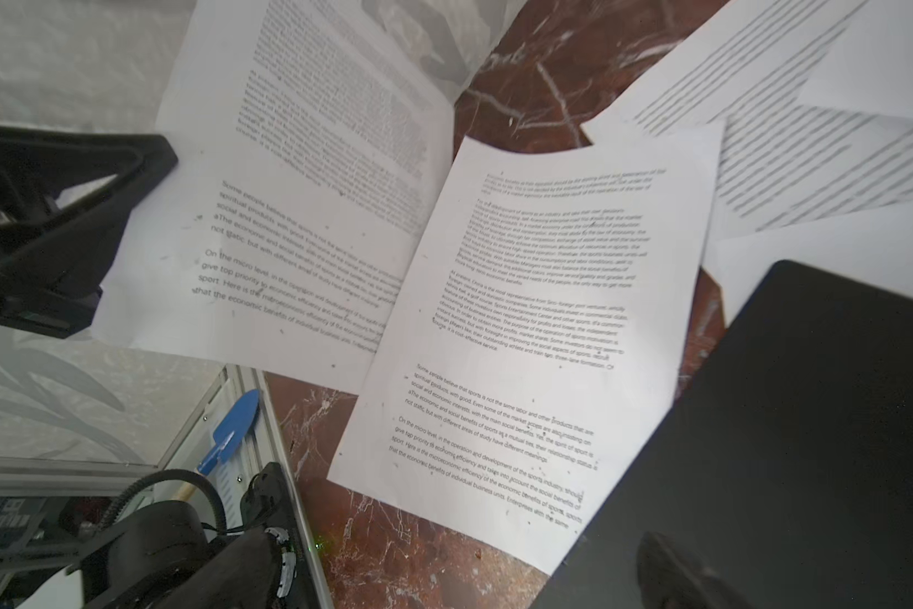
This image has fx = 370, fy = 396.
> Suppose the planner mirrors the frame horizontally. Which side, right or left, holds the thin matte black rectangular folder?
left
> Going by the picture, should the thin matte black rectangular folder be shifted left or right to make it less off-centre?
left
